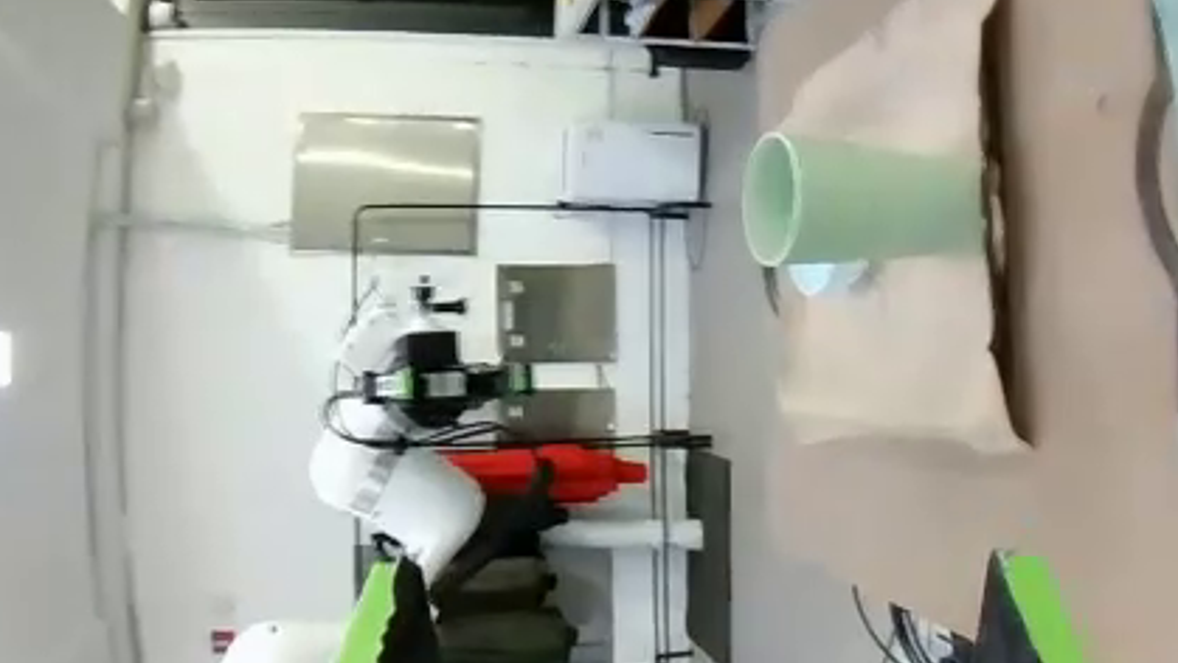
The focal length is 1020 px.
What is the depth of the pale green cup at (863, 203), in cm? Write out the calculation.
Physical size ≈ 7.7 cm
Edge pixels: (863, 147), (863, 259)
Apparent size = 259 − 147 = 112 px
Depth = focal length × physical size / apparent size = 1020 × 7.7 / 112 = 70.1 cm
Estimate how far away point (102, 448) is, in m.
3.661
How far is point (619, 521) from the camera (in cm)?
427.5
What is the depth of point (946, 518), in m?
0.744
